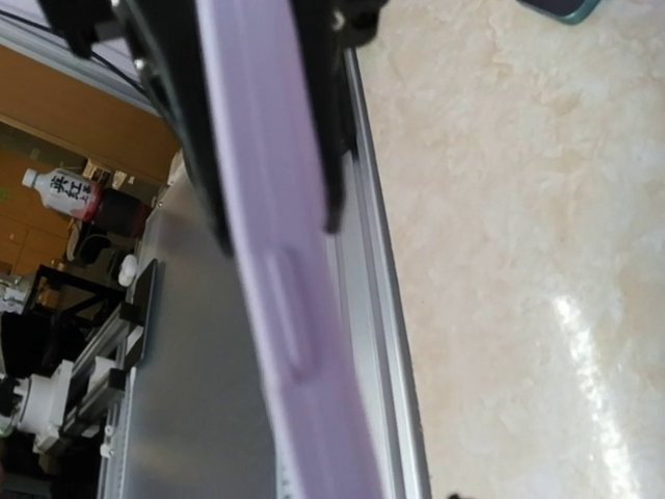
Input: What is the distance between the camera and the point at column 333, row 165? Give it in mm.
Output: About 86 millimeters.
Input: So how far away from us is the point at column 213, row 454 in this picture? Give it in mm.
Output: About 439 millimeters.
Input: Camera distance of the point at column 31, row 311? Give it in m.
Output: About 2.964 meters.
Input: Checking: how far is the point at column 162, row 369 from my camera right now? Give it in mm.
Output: About 610 millimeters.
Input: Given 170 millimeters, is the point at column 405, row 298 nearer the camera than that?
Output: No.
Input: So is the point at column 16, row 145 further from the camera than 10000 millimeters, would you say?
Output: No.
